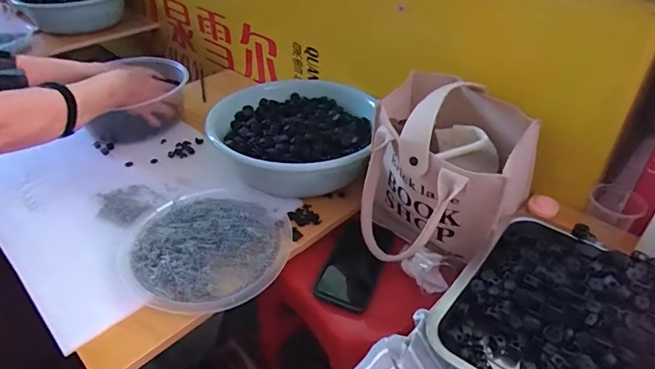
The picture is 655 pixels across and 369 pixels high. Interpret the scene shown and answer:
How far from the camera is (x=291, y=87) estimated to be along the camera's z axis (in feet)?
2.819

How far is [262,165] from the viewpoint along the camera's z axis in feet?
2.032

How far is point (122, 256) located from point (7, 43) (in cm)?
68.8

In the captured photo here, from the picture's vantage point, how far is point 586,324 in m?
0.453

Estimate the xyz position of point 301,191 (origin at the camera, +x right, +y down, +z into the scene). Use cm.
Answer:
(-4.3, 1.1, 73.0)

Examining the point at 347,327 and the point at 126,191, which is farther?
the point at 126,191

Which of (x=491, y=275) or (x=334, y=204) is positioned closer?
(x=491, y=275)

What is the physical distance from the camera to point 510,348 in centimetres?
46.1

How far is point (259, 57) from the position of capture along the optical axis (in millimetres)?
1031

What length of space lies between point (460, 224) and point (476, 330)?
6.14 inches

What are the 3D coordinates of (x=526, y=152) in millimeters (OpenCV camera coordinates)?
(242, -38, 550)

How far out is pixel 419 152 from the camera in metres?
0.544

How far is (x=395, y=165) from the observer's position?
0.612m

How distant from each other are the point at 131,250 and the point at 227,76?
1.828 ft

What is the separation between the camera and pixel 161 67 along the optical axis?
0.909 metres

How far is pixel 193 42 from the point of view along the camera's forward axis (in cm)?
122.7

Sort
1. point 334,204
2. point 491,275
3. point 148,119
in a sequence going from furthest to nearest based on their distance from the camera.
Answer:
1. point 148,119
2. point 334,204
3. point 491,275

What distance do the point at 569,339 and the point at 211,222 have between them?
1.500 feet

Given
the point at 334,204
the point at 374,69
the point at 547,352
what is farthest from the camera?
the point at 374,69

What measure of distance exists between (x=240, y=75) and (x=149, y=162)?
381 millimetres

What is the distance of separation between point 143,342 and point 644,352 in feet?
1.746

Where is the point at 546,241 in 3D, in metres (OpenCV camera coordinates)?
(0.255, 0.066, 0.527)

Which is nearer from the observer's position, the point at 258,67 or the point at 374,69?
the point at 258,67
